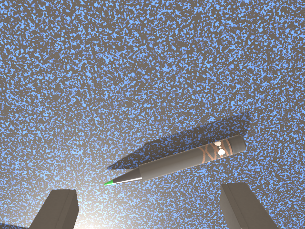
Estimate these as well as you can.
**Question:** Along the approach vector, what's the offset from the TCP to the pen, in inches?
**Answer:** 1.8 inches.

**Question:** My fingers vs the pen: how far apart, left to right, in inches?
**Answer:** Right by 0.9 inches.

